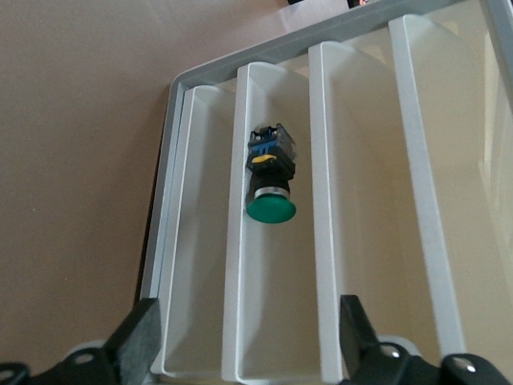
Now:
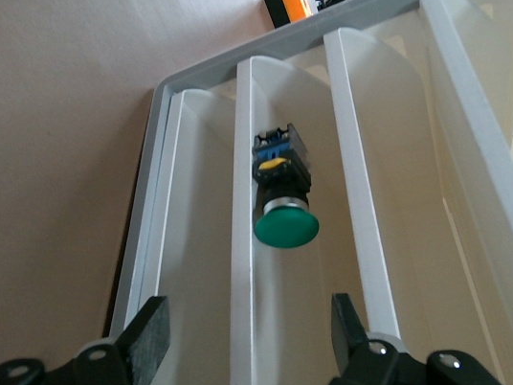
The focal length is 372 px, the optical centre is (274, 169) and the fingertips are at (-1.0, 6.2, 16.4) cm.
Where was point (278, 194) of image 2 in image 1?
[266, 184]
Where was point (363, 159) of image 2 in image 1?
[327, 161]
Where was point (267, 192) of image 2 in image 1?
[258, 180]
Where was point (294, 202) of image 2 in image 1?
[277, 191]
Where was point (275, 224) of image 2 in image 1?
[261, 207]
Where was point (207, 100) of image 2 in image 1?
[214, 93]
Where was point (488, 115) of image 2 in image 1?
[420, 135]
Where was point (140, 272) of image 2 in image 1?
[162, 242]
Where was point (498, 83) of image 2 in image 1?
[465, 84]
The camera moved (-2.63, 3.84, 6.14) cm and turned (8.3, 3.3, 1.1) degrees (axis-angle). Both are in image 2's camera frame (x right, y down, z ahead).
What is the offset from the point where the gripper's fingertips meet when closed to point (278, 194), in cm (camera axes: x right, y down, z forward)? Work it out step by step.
Same point in image 1: (266, 184)
Lens distortion: small
Corrected for the turn = (266, 184) rotated by (-8.3, -3.3, -1.1) degrees = (245, 239)
Parallax in y = 239 - 194 = 45 px
Pixels from centre = 239 - 169 = 70 px
Depth = (focal length * move down - pixels from centre * move ahead) / parallax = (372 * 3.84 - 70 * 6.14) / 45 = (1428.48 - 429.8) / 45 = 998.68 / 45 = 22.2 cm
Right of the camera = (x - centre x) * depth / focal length = (278 - 274) * 22.2 / 372 = 0.2 cm
Down from the camera = (y - centre y) * depth / focal length = (194 - 169) * 22.2 / 372 = 1.5 cm
Offset = (right, down, depth) - fingertips = (0.2, 1.5, 22.2) - (-1.0, 6.2, 16.4) = (1.2, -4.7, 5.8) cm
Between the fingers? no
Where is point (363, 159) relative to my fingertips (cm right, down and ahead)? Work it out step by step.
Same point in image 1: (327, 161)
Lens distortion: small
Corrected for the turn = (327, 161) rotated by (-8.3, -3.3, -1.1) degrees = (306, 214)
Parallax in x = 306 - 363 = -57 px
Pixels from centre = 306 - 274 = 32 px
Depth = (focal length * move right - pixels from centre * move ahead) / parallax = (372 * (-2.63) - 32 * 6.14) / (-57) = (-978.36 - 196.48) / (-57) = -1174.84 / (-57) = 20.6 cm
Right of the camera = (x - centre x) * depth / focal length = (363 - 274) * 20.6 / 372 = 4.9 cm
Down from the camera = (y - centre y) * depth / focal length = (159 - 169) * 20.6 / 372 = -0.6 cm
Offset = (right, down, depth) - fingertips = (4.9, -0.6, 20.6) - (-1.0, 6.2, 16.4) = (5.9, -6.8, 4.2) cm
Between the fingers? no
